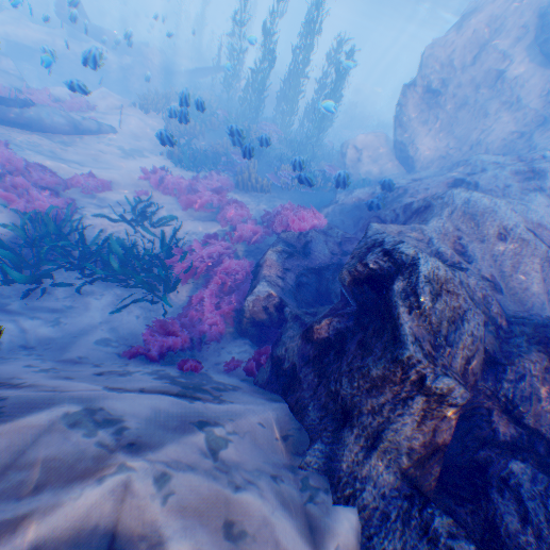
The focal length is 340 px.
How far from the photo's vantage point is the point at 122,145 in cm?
1414

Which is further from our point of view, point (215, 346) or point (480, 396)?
point (215, 346)

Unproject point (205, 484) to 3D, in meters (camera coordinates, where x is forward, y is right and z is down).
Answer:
(2.44, -0.47, 1.46)

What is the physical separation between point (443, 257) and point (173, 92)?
18687mm

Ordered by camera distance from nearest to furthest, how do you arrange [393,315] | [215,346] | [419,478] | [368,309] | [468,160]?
[419,478] → [393,315] → [368,309] → [215,346] → [468,160]

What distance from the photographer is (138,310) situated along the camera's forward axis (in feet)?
24.8

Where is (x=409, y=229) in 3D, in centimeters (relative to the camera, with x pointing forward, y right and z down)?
(625, 254, -87)

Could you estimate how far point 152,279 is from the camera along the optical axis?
835 centimetres

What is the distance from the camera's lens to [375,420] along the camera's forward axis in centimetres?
360

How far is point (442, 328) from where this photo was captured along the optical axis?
3.86m

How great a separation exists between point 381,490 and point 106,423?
8.20ft

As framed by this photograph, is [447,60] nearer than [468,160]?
No

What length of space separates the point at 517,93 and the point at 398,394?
51.4ft

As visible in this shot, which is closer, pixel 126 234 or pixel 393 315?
pixel 393 315

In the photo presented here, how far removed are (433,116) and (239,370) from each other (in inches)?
579

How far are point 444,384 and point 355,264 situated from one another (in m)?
2.01

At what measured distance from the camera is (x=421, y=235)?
20.1 feet

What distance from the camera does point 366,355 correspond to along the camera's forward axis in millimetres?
4099

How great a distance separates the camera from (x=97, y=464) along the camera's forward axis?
83.7 inches

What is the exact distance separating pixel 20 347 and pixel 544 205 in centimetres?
1121

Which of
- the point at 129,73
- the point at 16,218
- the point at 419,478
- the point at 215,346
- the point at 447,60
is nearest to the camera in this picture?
the point at 419,478

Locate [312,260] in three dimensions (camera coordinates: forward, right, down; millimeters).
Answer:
(8135, 919, -366)

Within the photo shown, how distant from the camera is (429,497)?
11.3ft
